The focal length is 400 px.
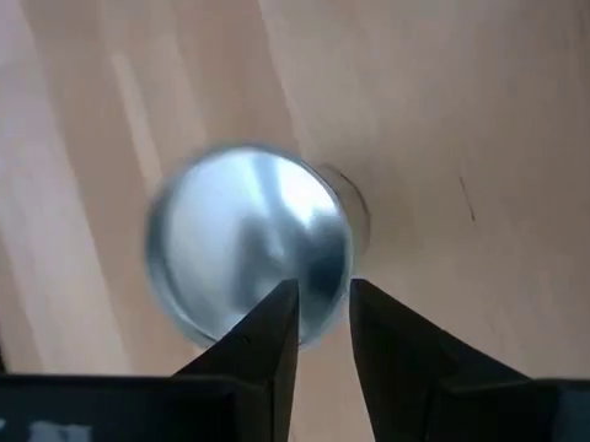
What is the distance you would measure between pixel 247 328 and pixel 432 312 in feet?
0.497

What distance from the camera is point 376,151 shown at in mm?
203

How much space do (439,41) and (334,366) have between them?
17.4 centimetres

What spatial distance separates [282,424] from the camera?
0.225 feet

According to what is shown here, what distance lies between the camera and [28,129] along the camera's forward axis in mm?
250

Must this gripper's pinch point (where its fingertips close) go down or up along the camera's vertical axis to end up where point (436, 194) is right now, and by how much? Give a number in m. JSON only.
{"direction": "up", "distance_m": 0.033}

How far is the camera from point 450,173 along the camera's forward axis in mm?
195

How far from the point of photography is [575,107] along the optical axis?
182 millimetres

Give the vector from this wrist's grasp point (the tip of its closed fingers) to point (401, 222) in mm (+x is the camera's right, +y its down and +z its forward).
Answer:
(46, -19, 93)

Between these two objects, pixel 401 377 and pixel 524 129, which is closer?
pixel 401 377

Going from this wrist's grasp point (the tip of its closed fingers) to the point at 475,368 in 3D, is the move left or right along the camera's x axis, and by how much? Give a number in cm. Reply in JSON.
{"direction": "right", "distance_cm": 2.0}

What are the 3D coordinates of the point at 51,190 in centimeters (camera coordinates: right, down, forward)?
(-15.6, -1.9, 24.9)

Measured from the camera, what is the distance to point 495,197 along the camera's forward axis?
0.629 feet

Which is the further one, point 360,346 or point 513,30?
point 513,30

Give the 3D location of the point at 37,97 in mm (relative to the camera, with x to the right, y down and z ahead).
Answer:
(-163, -78, 246)

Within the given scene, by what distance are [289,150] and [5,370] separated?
0.249 metres

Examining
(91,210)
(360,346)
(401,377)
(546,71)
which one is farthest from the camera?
(91,210)

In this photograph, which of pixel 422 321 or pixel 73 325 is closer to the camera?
pixel 422 321

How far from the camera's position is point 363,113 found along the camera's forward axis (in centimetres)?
20.3

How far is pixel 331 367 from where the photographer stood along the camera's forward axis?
0.707 ft

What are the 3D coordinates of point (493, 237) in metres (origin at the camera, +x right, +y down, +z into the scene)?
(0.095, 0.008, 0.193)

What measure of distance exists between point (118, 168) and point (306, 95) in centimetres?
12.1

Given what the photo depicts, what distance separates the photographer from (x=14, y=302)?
0.262m

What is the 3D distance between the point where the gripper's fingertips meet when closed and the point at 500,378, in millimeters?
56

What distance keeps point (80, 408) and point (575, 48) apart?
0.740 feet

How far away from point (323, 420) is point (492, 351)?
96mm

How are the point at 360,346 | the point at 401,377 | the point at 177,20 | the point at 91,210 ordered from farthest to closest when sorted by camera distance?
the point at 91,210
the point at 177,20
the point at 360,346
the point at 401,377
